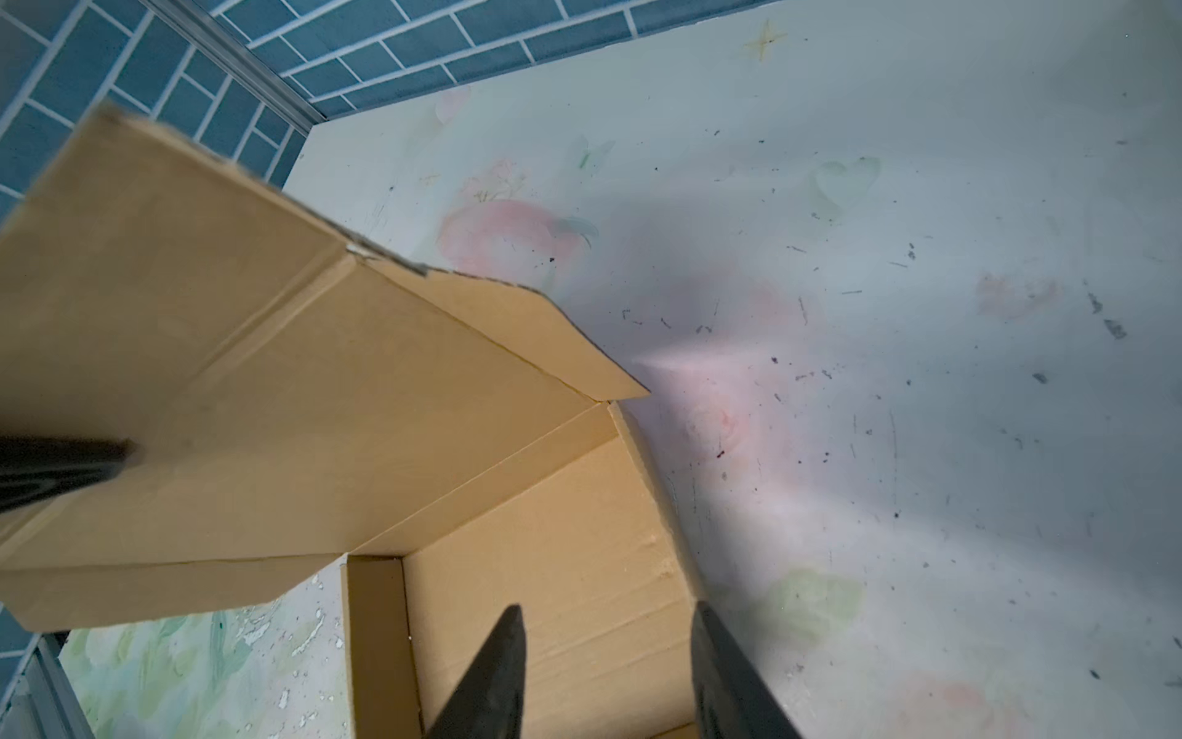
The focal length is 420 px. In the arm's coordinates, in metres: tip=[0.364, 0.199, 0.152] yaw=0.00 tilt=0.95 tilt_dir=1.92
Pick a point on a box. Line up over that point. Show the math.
Box: pixel (359, 404)
Going straight down, the gripper lands at: (715, 597)
Gap right in the picture ~ -0.091 m
Gap up in the picture ~ 0.062 m
Picture right, in the arm's axes = (cos(yaw), sin(yaw)) = (cos(0.00), sin(0.00)) = (1.000, 0.000)
Picture up, in the arm's axes = (-sin(yaw), cos(yaw)) = (0.000, 1.000)
Move = gap right * picture right + gap up * picture up = -0.091 * (1.000, 0.000) + 0.062 * (0.000, 1.000) = (-0.091, 0.062) m
Target = tip + move = (0.364, 0.199) + (-0.091, 0.062) = (0.273, 0.261) m
Distance to move = sqrt((-0.091)**2 + 0.062**2) = 0.110 m
Already lined up (within 0.02 m)? 0.110 >= 0.02, so no
